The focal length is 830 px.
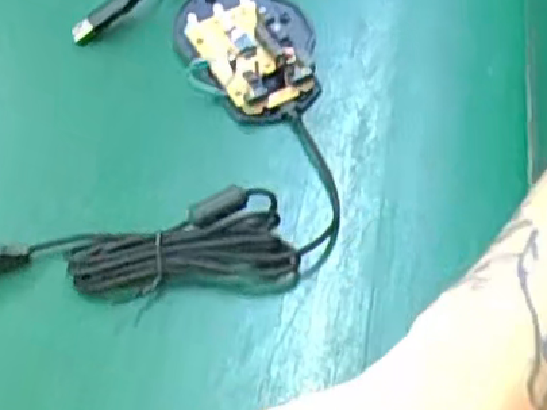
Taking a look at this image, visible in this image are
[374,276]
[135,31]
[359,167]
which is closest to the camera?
[374,276]

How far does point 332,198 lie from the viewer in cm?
40.9

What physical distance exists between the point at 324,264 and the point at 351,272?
0.54 inches

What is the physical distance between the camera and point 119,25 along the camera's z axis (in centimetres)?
49.6

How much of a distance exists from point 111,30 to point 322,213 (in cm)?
18.7

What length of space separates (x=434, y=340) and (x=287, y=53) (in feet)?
0.673

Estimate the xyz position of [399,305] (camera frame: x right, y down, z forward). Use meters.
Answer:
(0.056, 0.045, 0.376)

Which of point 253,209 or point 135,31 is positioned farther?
point 135,31

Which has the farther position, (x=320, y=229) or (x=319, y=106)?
(x=319, y=106)

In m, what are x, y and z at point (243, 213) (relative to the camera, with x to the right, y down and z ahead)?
(-0.014, 0.004, 0.386)

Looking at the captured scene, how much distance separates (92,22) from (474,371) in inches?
12.74

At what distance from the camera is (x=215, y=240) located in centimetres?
38.3

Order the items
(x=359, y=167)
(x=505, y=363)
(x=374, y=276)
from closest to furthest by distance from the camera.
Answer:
(x=505, y=363) → (x=374, y=276) → (x=359, y=167)

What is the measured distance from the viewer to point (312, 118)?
0.438m

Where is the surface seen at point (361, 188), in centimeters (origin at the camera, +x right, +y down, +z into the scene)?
(4.3, -0.8, 41.0)

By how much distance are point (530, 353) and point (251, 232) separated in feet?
0.490

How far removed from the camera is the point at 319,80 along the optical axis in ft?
1.483

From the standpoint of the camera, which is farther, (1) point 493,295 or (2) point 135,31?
(2) point 135,31

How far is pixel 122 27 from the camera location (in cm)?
49.7

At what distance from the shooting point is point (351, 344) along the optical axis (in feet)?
1.192

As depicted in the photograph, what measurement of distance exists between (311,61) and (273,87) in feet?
0.082

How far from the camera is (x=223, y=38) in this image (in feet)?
1.544

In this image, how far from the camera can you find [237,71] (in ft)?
1.484
